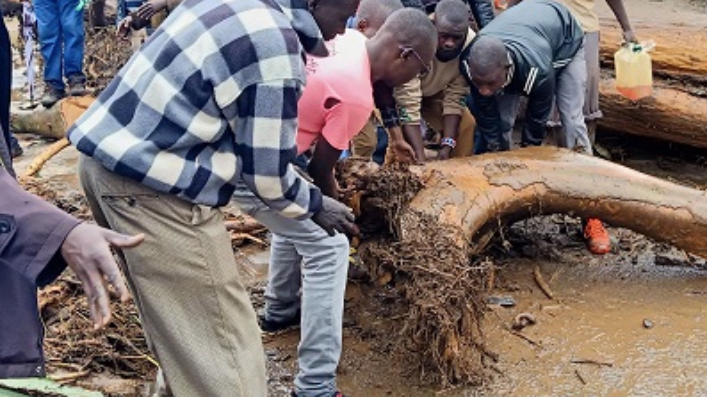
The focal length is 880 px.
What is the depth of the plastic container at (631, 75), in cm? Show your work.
Edges: (632, 43), (634, 100)
True span ≈ 35.4 cm
Apparent span = √((634 - 632)² + (100 - 43)²) = 57 px
Depth = focal length · true span / apparent span = 880 · 35.4 / 57 = 546.5 cm
